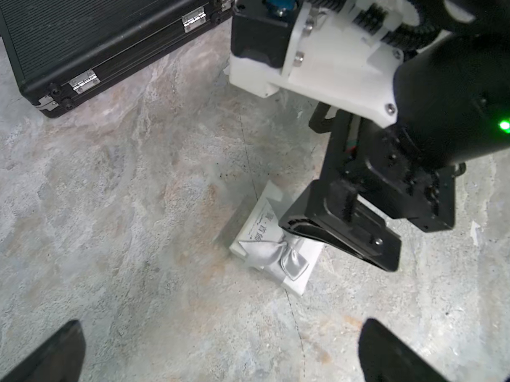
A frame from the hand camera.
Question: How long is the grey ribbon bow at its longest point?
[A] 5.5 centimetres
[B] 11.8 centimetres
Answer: A

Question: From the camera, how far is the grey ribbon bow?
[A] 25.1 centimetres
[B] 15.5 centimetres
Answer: A

